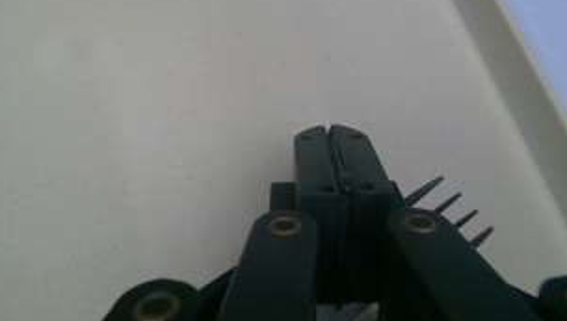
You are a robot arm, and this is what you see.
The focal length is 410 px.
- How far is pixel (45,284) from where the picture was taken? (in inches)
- around 4.2 inches
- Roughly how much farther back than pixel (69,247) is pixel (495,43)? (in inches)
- around 0.9 inches
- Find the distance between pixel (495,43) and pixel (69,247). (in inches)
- around 5.6 inches
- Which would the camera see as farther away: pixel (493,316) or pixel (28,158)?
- pixel (28,158)
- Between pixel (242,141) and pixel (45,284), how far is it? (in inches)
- around 2.5 inches
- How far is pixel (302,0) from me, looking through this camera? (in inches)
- around 5.4 inches
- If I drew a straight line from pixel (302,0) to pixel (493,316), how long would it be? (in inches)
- around 4.6 inches
